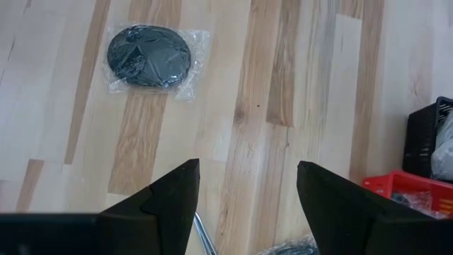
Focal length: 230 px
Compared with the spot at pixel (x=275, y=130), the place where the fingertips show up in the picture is lower.
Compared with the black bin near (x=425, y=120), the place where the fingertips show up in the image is lower.
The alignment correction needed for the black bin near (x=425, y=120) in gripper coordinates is 25.7 centimeters to the right and 4.3 centimeters down.
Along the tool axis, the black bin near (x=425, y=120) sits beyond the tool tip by 19.7 centimeters.
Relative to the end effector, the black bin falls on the right.
